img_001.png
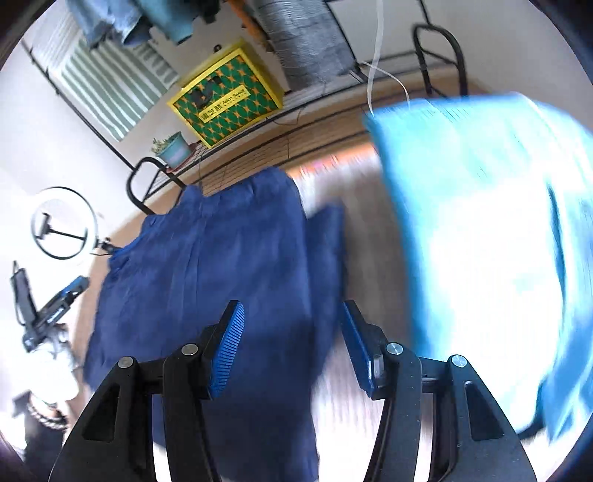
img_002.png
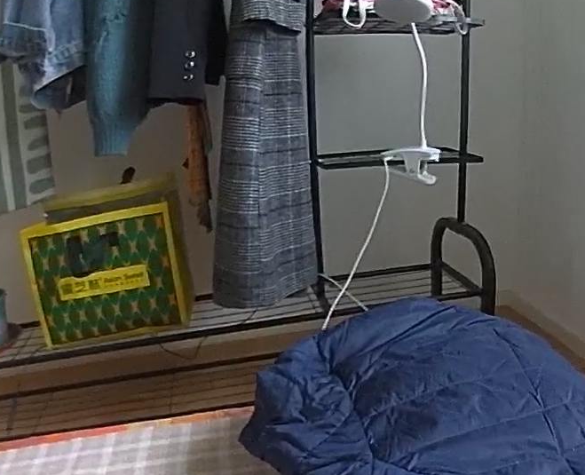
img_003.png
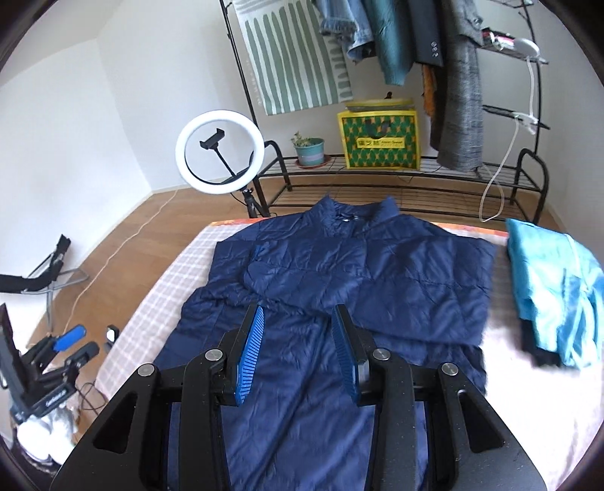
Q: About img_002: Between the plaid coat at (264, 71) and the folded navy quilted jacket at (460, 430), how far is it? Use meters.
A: 0.687 metres
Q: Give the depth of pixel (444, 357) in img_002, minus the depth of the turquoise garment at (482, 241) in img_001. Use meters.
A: 0.387 metres
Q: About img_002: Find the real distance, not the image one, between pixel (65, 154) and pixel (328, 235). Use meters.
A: 0.788 metres
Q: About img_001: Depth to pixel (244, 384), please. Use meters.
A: 0.152 metres
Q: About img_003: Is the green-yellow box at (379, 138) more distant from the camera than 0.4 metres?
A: Yes
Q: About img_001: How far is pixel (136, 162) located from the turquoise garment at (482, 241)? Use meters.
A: 1.693 metres
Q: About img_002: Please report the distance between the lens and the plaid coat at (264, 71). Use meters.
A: 0.888 metres
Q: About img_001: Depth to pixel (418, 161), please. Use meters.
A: 0.128 metres
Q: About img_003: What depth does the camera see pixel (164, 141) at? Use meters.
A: 1.842 metres
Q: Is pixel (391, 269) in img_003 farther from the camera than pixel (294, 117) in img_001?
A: No
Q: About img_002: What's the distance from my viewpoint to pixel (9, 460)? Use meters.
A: 0.566 metres
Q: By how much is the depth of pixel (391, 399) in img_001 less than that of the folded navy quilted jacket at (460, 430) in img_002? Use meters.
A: 0.323 metres
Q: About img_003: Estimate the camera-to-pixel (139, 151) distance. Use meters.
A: 2.053 metres
